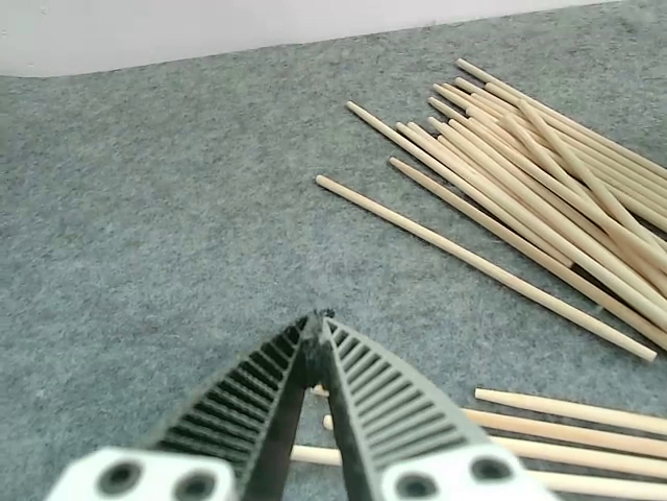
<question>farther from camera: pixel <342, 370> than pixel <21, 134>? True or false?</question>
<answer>false</answer>
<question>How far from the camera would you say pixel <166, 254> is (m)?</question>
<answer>0.281 m</answer>
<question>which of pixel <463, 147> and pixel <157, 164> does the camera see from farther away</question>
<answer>pixel <157, 164></answer>
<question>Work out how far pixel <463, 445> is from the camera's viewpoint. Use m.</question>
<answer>0.080 m</answer>
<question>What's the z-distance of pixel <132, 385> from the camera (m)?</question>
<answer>0.227 m</answer>
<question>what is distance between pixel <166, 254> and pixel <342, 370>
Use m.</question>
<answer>0.206 m</answer>
